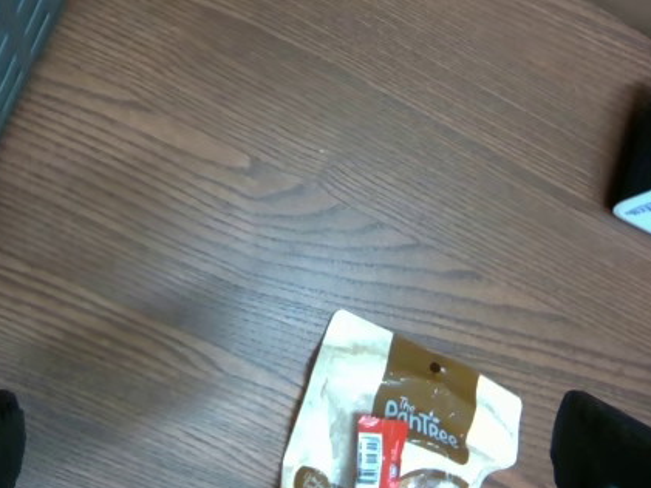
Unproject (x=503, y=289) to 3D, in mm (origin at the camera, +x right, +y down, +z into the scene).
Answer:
(130, 34, 383)

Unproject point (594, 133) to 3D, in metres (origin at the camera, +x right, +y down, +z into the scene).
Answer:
(0.215, -0.089, 0.422)

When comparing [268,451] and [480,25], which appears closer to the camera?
[268,451]

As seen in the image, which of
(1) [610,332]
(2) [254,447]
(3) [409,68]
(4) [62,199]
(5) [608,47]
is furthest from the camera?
(5) [608,47]

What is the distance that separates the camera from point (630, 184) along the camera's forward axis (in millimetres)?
404

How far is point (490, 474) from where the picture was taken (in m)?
0.36

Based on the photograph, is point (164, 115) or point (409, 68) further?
point (409, 68)

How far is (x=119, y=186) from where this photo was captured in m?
0.31

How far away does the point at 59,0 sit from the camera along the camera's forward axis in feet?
0.94

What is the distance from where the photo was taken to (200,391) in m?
0.31

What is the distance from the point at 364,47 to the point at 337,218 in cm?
12.9

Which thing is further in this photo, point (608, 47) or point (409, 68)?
point (608, 47)

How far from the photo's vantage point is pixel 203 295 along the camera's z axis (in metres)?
0.32

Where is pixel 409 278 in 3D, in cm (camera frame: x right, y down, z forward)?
(5.8, 2.4, 36.1)

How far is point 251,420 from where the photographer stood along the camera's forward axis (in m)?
0.32

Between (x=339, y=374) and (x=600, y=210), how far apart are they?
253 millimetres

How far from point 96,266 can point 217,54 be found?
0.529 ft

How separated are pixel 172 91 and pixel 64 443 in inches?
9.00

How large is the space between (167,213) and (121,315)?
0.229 feet

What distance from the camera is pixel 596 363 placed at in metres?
0.40

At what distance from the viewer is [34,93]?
0.30m

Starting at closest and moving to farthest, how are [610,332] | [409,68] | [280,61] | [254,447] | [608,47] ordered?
[254,447] < [280,61] < [409,68] < [610,332] < [608,47]

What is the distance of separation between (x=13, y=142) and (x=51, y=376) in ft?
0.47
